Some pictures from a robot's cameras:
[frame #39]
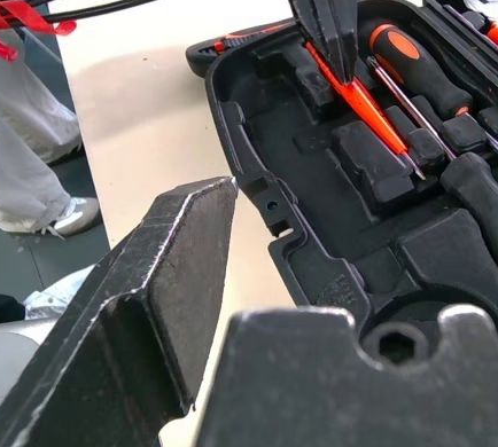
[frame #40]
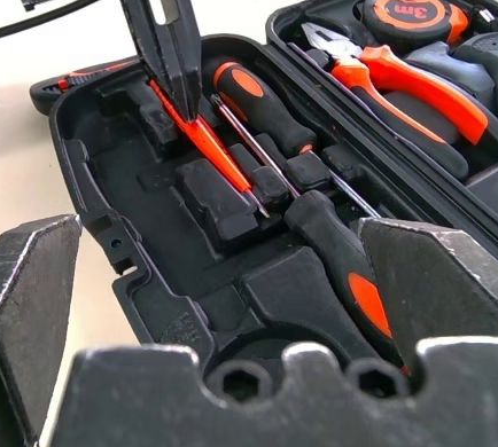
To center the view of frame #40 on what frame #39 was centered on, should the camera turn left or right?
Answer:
left
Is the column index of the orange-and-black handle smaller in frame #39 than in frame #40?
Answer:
no
